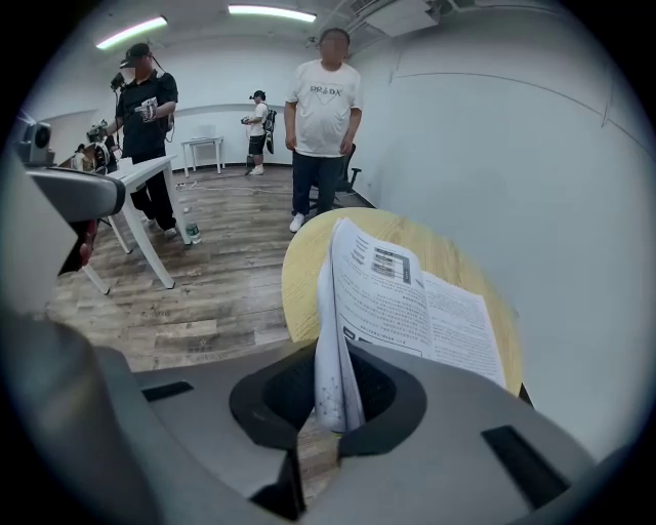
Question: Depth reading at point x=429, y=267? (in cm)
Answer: Approx. 30 cm.

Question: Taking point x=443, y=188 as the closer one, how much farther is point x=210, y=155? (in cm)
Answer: Approx. 119 cm.

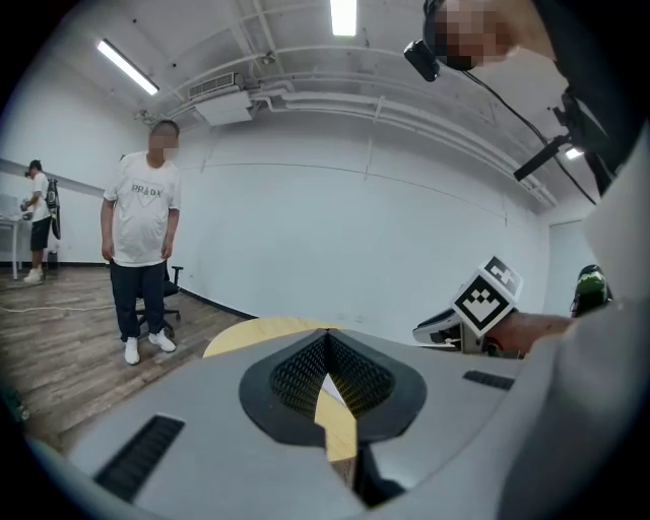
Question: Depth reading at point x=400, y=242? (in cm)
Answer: Approx. 172 cm.

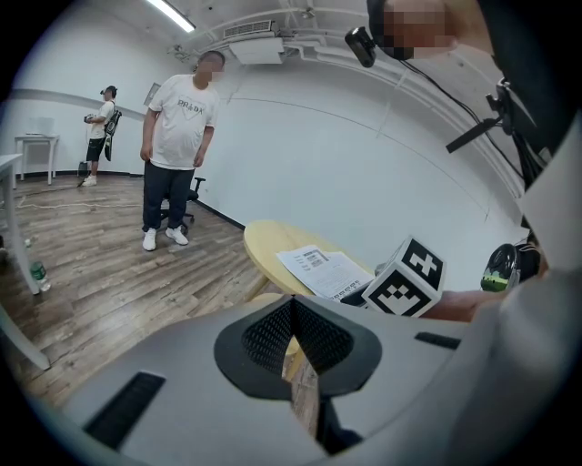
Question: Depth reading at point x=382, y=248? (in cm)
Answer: Approx. 171 cm.

